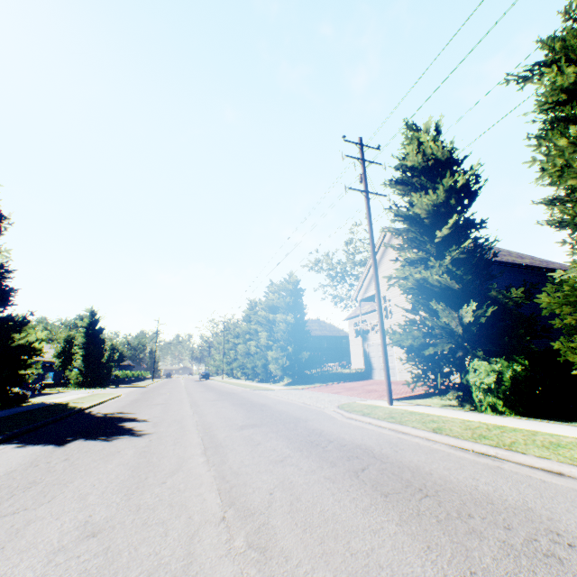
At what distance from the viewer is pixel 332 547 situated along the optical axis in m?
2.43

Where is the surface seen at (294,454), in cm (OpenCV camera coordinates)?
(10, 294, 510)

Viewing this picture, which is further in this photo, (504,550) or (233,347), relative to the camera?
(233,347)

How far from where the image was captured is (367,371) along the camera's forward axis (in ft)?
77.8

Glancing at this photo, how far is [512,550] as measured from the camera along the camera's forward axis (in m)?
2.33

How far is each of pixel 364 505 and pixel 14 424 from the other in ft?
35.3

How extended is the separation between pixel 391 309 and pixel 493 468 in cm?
1784

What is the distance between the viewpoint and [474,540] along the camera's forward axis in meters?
2.47

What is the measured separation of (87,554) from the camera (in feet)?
8.00

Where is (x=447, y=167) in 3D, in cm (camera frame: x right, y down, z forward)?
(649, -494, 1176)

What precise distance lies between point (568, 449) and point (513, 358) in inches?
170

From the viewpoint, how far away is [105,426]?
8430 mm

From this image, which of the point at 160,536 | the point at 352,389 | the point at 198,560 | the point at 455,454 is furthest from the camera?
the point at 352,389

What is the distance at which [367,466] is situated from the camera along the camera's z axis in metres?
4.41

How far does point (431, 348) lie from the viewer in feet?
32.2

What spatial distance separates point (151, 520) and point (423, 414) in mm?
7707

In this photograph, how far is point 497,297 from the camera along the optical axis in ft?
31.3

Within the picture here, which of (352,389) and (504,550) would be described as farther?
(352,389)

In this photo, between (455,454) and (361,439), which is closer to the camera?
(455,454)

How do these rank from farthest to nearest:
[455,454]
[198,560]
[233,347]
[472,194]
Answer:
[233,347] > [472,194] > [455,454] > [198,560]

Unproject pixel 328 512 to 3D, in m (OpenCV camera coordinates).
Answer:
(0.42, 2.35, 3.02)

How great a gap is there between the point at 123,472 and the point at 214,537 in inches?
104

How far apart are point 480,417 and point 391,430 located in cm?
268
